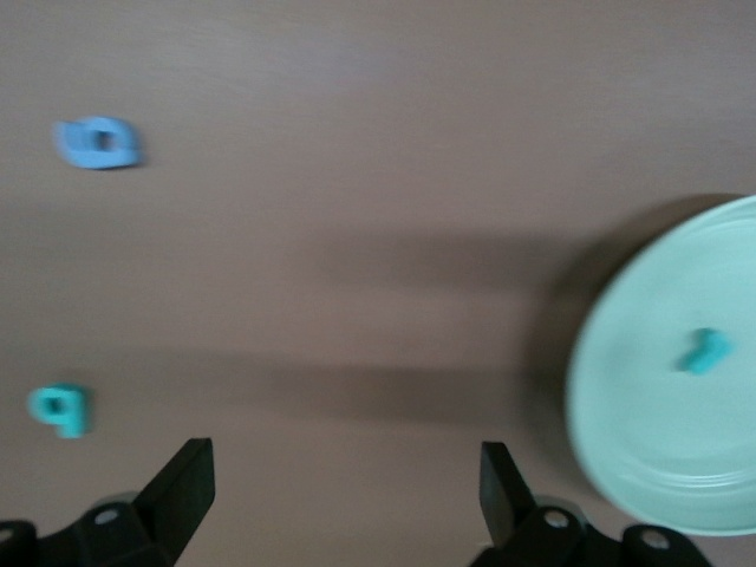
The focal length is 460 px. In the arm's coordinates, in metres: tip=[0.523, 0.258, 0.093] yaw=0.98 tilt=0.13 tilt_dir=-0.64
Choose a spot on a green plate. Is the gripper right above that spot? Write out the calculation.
Green plate: at (663, 371)
Spot straight below the gripper: (361, 347)
Gap right in the picture: about 0.172 m
Gap up in the picture: about -0.014 m
Picture right, in the arm's axes = (cos(yaw), sin(yaw)) = (cos(0.98), sin(0.98)) = (0.557, 0.830)
Picture up, in the arm's axes = (-sin(yaw), cos(yaw)) = (-0.830, 0.557)
Move = gap right * picture right + gap up * picture up = 0.172 * (0.557, 0.830) + (-0.014) * (-0.830, 0.557) = (0.107, 0.135) m
New position = tip + move = (0.523, 0.258) + (0.107, 0.135) = (0.630, 0.393) m
Length of the move = sqrt(0.107^2 + 0.135^2) = 0.172 m
Lined up (within 0.02 m)? 0.172 >= 0.02, so no
